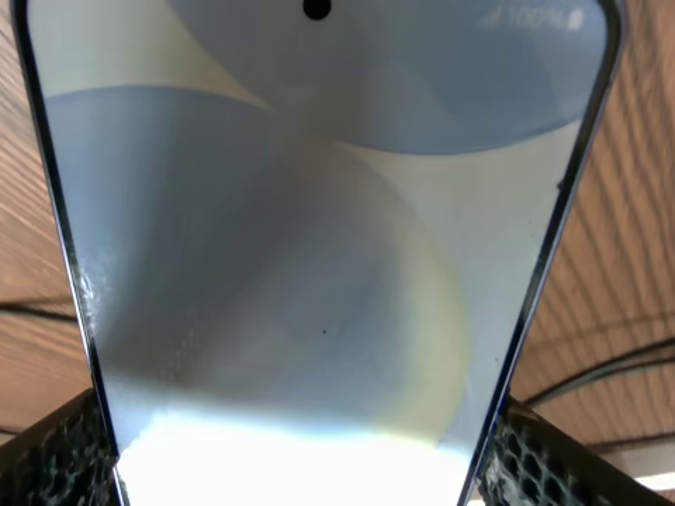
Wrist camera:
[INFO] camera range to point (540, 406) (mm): 321
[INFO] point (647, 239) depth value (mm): 187
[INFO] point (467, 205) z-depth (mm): 65
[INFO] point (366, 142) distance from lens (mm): 61
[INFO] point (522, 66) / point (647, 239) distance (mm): 165
